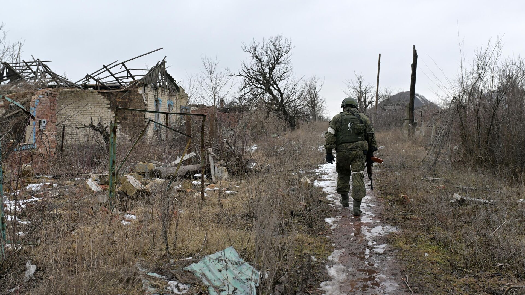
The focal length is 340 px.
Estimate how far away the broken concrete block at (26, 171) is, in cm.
756.6
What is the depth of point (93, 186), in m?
5.91
